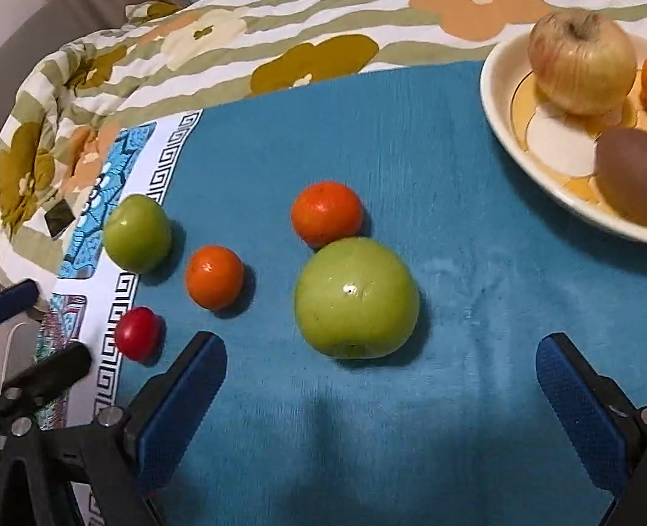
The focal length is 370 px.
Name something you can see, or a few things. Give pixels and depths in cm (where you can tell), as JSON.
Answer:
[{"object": "large green apple", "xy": [357, 297], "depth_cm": 14.1}, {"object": "plate", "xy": [505, 111]}]

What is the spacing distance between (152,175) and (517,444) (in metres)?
0.335

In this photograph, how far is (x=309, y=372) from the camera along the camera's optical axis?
0.183m

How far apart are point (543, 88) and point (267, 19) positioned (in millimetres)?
834

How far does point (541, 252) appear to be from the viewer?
0.165m

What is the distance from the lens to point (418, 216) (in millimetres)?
199

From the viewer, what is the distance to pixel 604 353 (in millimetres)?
133

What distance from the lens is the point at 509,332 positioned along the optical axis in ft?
0.511

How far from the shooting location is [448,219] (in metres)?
0.192

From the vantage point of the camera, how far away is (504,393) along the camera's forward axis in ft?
0.477

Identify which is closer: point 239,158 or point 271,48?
point 239,158

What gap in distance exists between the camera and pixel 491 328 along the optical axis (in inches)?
6.30

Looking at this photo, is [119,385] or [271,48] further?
[271,48]

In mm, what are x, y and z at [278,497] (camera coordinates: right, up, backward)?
(-27, -118, -159)

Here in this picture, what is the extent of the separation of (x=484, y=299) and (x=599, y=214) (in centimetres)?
6.9

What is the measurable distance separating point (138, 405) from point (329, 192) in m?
0.143

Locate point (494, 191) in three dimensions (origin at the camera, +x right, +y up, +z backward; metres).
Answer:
(0.096, 0.039, -0.189)

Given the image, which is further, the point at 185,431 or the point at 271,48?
the point at 271,48
